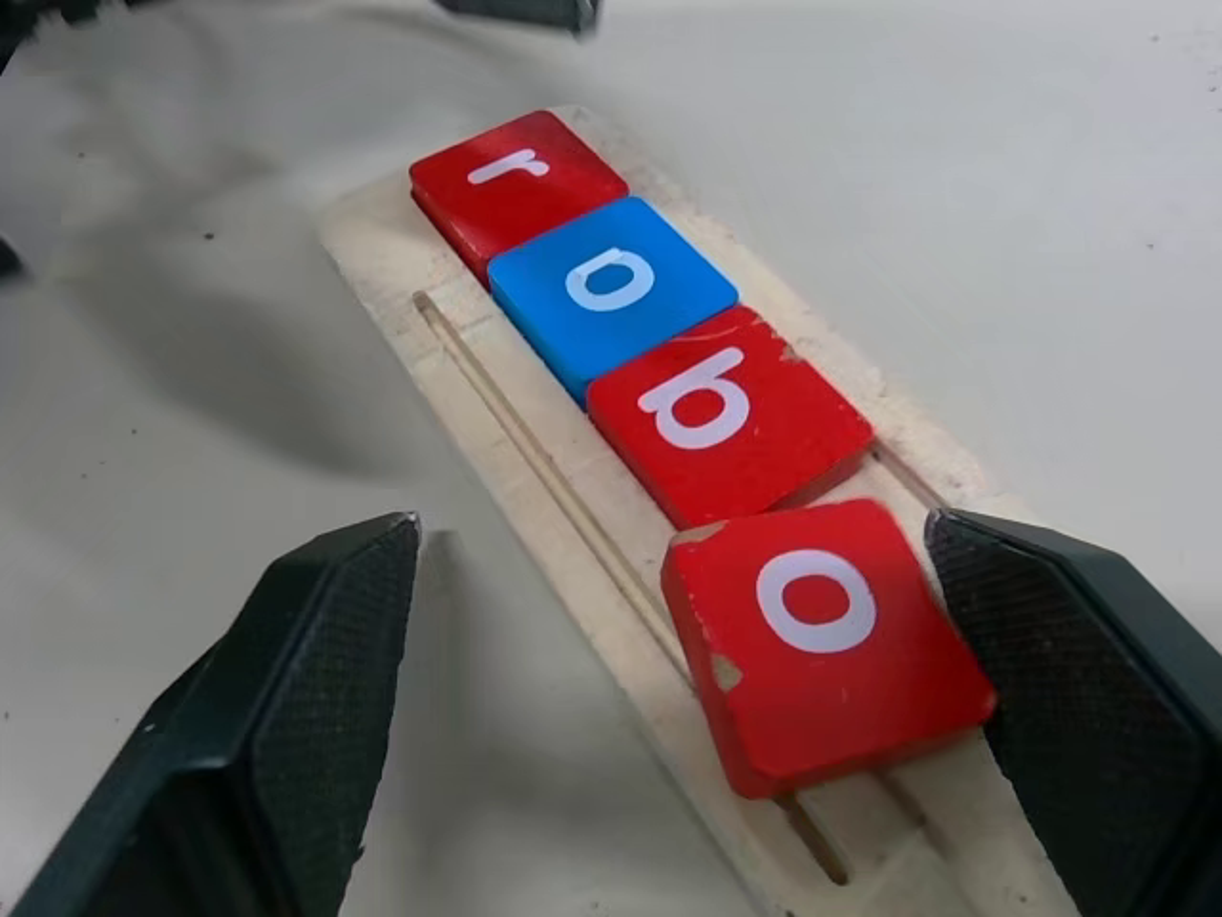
**Question:** Does the blue block stretch wider than 1.9 centimetres?
**Answer:** Yes.

**Question:** Tell me how far into the scene the long pale wooden tray sits, measured from the camera.
**Answer:** 8.3 centimetres.

